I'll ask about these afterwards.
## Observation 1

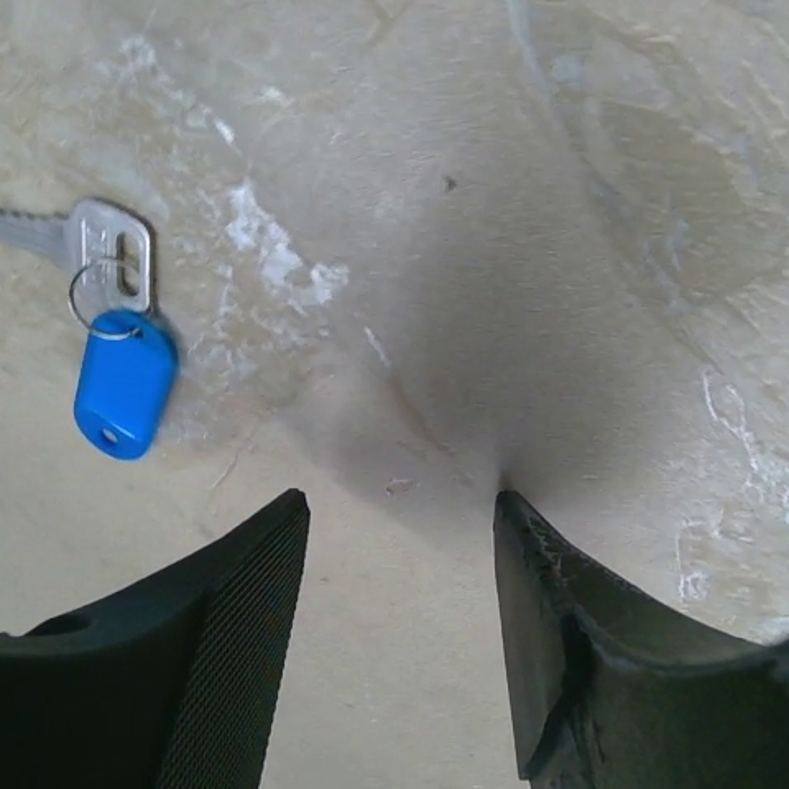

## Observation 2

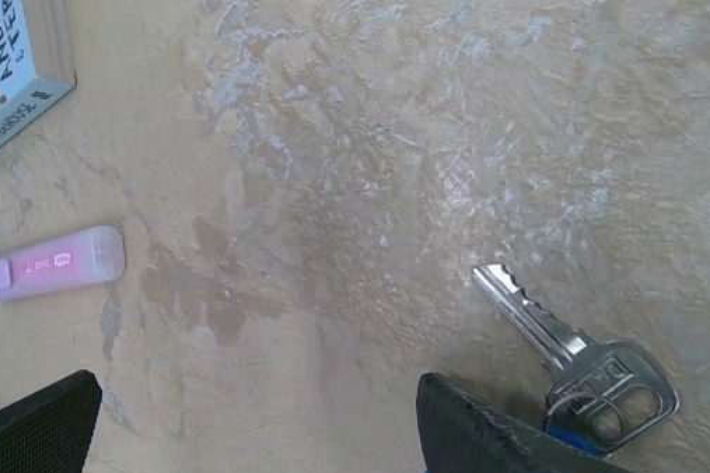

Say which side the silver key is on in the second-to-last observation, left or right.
left
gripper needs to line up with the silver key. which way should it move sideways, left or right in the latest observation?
right
